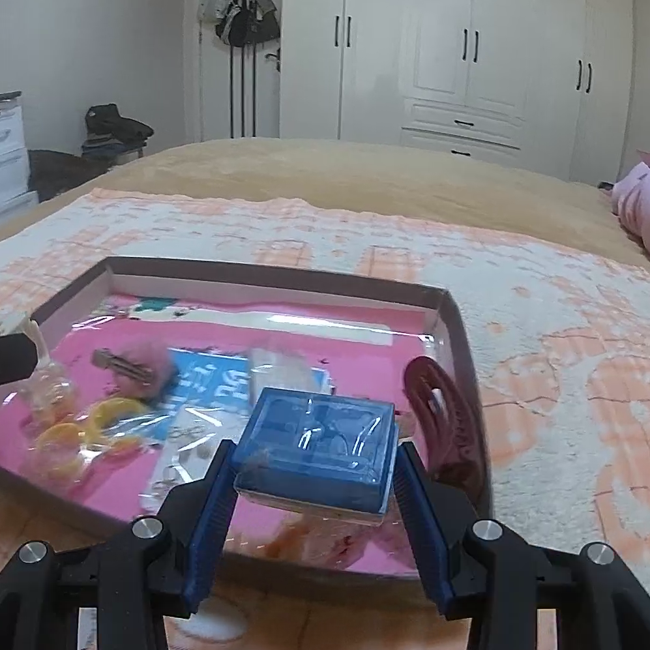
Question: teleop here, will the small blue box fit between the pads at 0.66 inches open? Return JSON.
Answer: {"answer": false}

